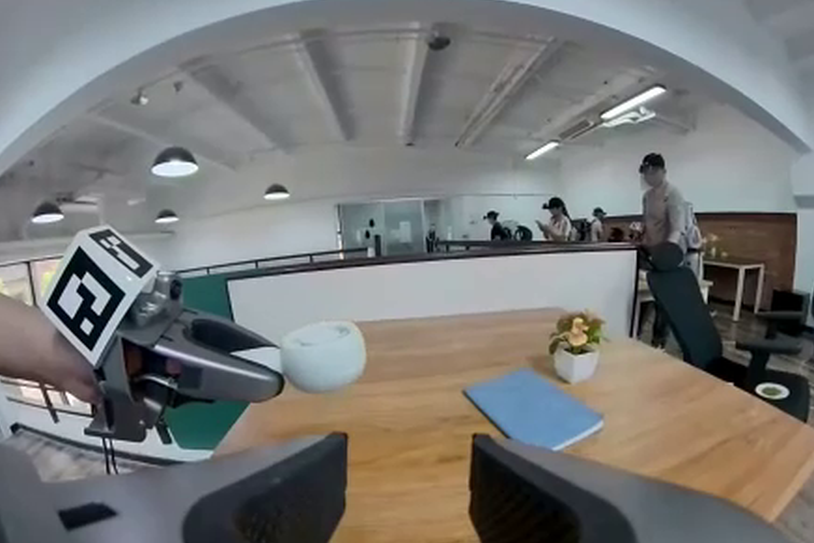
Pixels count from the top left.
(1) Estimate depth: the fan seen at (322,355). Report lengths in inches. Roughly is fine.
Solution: 8 inches.
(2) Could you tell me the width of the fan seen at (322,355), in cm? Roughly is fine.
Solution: 7 centimeters.
